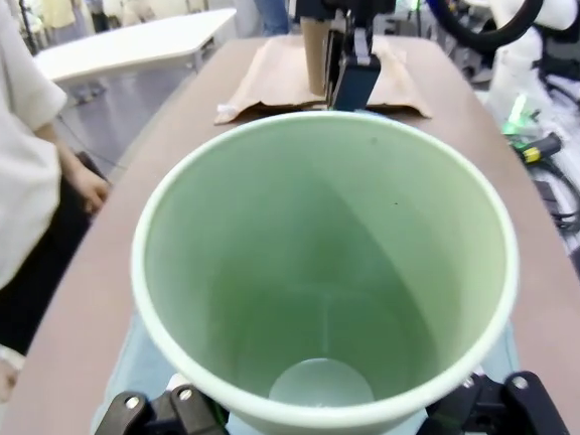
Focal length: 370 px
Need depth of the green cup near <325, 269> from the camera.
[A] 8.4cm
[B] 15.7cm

[B]

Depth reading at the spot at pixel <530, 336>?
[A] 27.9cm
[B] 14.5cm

[A]

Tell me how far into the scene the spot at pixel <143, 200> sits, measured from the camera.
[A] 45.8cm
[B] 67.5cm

[A]

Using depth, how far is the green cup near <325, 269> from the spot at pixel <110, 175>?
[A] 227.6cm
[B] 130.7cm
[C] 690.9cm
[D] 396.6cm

[A]

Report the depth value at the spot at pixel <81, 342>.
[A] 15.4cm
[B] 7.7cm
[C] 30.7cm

[C]

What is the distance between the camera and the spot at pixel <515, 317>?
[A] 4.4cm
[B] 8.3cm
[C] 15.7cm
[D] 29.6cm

[D]

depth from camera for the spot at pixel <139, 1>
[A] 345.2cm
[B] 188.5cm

[A]

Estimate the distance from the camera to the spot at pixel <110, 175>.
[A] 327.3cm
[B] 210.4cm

[B]

